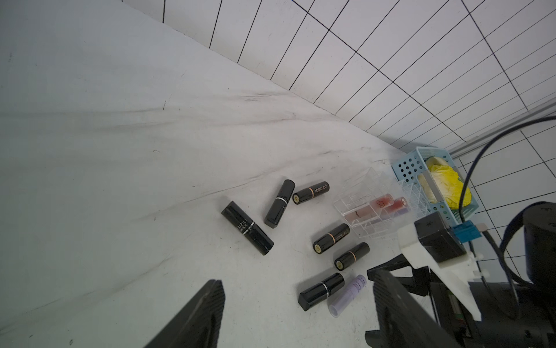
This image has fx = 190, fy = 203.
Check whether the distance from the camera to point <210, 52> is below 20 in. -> Yes
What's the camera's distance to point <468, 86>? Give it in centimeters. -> Roughly 50.0 cm
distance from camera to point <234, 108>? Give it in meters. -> Roughly 0.340 m
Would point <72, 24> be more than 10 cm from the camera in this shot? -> Yes
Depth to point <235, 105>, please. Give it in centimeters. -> Roughly 34.4 cm
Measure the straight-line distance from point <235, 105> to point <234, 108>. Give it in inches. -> Roughly 0.3 in
